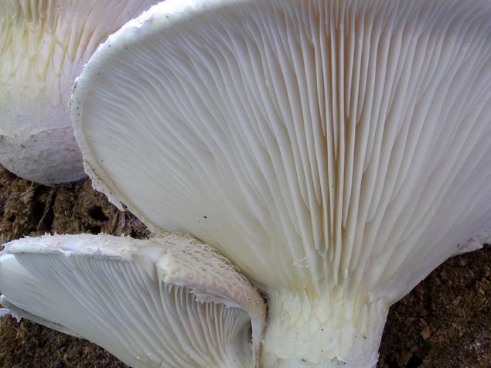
Estimate the camera's range to the mushroom base attachment seen at (x=321, y=352). A rough figure will do. Approximately 131 millimetres
Range to the white mushroom seen at (x=153, y=318)? A rough figure will do. Approximately 135 millimetres
Camera distance of the surface at (x=209, y=16)? A rough figure will do. Approximately 102 millimetres
